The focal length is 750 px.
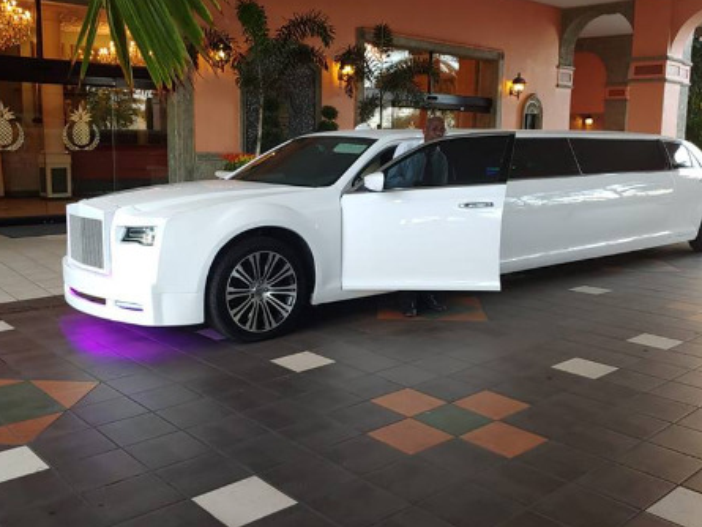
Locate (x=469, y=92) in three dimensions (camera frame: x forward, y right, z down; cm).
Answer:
(1697, 267, -387)

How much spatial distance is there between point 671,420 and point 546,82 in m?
15.5

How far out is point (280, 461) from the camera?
3533mm

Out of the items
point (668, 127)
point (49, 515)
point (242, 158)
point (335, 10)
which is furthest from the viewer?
point (668, 127)

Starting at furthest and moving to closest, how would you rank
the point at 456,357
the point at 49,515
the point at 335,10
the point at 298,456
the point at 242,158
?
the point at 335,10
the point at 242,158
the point at 456,357
the point at 298,456
the point at 49,515

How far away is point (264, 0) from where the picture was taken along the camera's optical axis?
1271cm

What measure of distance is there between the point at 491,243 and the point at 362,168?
3.90 feet

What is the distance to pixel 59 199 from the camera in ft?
39.5

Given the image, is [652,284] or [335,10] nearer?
[652,284]

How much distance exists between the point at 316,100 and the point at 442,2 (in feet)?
13.2

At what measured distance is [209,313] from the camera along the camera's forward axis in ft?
17.3

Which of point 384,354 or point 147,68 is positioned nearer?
point 147,68

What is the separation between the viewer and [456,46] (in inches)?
629

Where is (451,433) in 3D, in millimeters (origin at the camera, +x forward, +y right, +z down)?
(3883, 524, 879)

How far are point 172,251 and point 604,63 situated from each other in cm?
2215

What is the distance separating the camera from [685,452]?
3.68 m

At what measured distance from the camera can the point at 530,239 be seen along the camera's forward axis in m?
7.01

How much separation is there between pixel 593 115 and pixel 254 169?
2277 centimetres

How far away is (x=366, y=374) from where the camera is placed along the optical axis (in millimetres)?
4771

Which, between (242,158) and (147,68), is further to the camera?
(242,158)

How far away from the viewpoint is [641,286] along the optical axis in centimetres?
768

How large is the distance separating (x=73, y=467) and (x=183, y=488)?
0.59 m

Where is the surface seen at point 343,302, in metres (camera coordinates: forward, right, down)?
(6.75, -0.07, 0.35)
